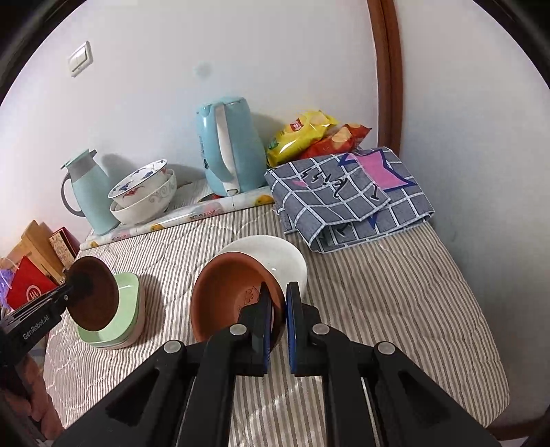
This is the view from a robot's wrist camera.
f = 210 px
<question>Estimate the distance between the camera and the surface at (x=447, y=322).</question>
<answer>Estimated at 201 mm.</answer>
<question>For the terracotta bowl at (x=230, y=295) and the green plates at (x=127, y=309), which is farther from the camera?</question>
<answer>The green plates are further away.</answer>
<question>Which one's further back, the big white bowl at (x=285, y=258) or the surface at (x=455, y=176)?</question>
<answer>It would be the surface at (x=455, y=176).</answer>
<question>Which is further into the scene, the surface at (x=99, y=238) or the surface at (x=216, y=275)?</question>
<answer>My answer is the surface at (x=99, y=238).</answer>
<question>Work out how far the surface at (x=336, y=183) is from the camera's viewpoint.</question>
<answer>About 361 mm.</answer>
